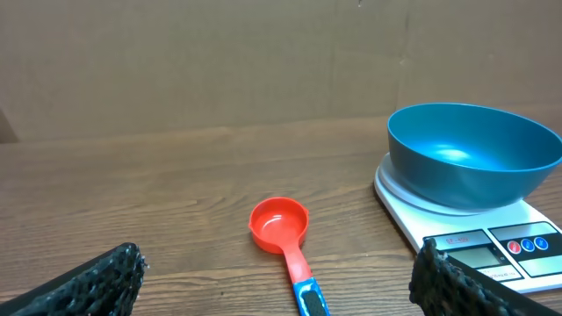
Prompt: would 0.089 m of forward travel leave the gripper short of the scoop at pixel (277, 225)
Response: yes

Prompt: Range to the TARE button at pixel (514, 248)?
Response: Roughly 0.275 m.

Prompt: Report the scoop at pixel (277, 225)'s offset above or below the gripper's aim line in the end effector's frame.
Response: The up/down move of the end effector in its own frame that lines it up with the scoop at pixel (277, 225) is 0.138 m down.

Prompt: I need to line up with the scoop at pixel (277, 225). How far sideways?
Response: About 0.005 m to the left.

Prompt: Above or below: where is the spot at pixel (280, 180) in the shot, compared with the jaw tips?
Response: The spot at pixel (280, 180) appears above the jaw tips in the shot.

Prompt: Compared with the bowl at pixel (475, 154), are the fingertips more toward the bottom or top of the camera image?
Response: The fingertips are nearer the bottom of the camera image than the bowl at pixel (475, 154).

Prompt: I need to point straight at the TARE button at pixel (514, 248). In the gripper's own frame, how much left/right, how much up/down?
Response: Go 0.226 m to the right and 0.128 m down.

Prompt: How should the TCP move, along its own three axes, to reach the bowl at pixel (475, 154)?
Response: In the gripper frame, the offset from the fingertips to the bowl at pixel (475, 154) is 0.252 m to the right, 0.086 m down and 0.264 m forward.

